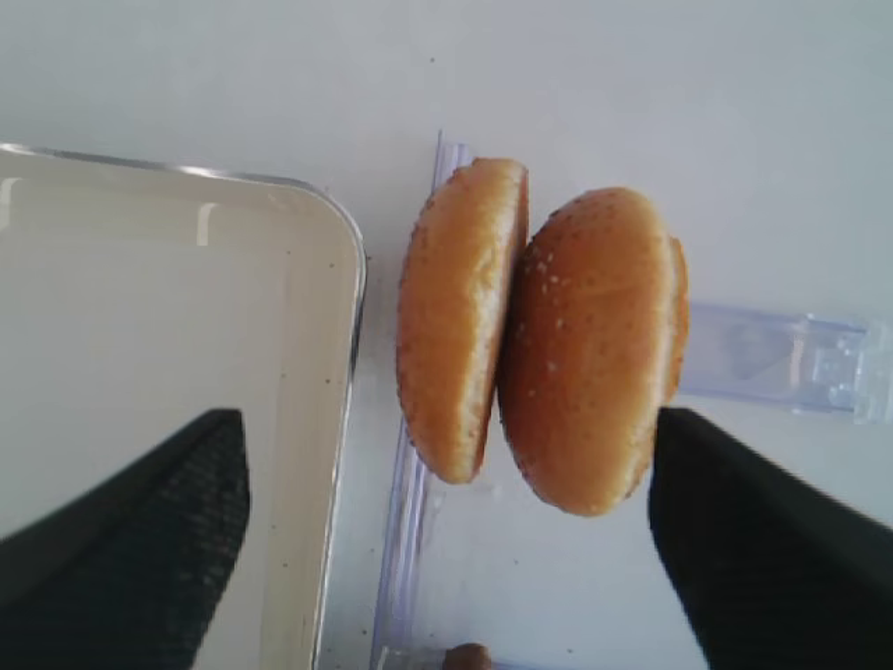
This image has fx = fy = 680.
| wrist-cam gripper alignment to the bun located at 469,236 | right by 0.5 centimeters, up by 2.6 centimeters |
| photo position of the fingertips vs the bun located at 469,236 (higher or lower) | lower |
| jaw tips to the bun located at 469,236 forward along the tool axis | 5.0 centimeters |
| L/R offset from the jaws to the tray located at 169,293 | left by 10.2 centimeters |
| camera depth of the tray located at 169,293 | 25.3 centimeters |
